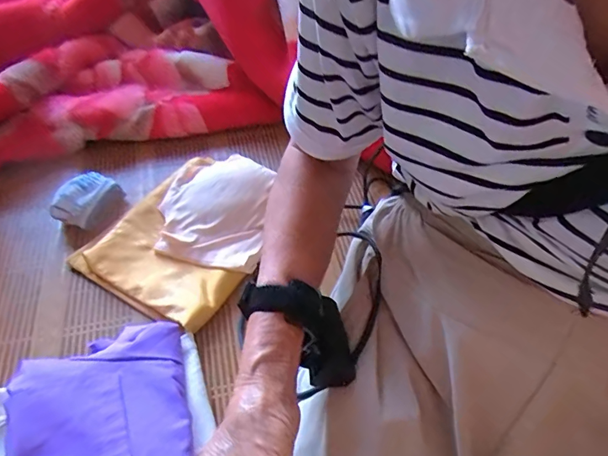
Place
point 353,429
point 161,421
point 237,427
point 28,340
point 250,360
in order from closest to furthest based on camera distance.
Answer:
1. point 237,427
2. point 250,360
3. point 353,429
4. point 161,421
5. point 28,340

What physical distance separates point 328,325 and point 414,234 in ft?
0.337

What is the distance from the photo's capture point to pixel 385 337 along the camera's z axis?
367mm

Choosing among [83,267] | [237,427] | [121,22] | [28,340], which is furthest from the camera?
[121,22]

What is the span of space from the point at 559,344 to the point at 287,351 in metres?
0.180

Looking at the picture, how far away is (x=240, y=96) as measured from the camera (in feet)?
2.284

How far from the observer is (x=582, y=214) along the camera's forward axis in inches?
9.54

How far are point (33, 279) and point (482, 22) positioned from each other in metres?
0.548

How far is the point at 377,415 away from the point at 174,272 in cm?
29.6

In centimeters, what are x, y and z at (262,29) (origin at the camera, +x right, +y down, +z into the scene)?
(-6.6, -31.1, 69.0)

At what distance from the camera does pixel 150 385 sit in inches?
15.53

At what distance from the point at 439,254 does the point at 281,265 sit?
0.400 feet

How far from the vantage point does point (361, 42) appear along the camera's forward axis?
0.788ft

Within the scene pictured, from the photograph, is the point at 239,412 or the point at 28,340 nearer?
the point at 239,412

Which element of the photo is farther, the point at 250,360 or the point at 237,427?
the point at 250,360

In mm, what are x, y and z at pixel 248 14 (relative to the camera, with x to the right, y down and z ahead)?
(-85, -326, 670)

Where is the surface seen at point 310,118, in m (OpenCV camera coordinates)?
(0.004, -0.077, 0.311)

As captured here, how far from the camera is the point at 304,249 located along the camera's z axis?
0.342 m

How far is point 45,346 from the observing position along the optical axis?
1.527ft

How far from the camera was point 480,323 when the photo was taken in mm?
312

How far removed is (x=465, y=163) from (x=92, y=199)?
18.59 inches

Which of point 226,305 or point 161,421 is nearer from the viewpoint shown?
point 161,421

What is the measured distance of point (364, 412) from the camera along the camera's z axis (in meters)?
0.334
